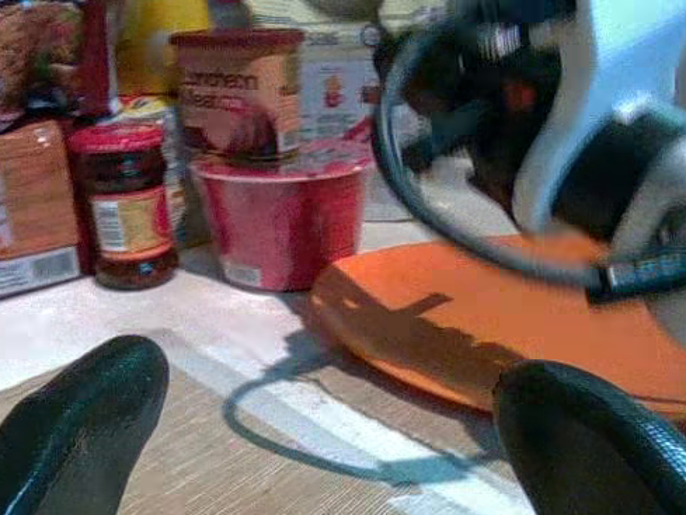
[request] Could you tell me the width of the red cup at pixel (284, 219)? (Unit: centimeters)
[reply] 10 centimeters
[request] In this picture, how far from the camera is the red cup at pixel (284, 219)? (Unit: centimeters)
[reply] 36 centimeters
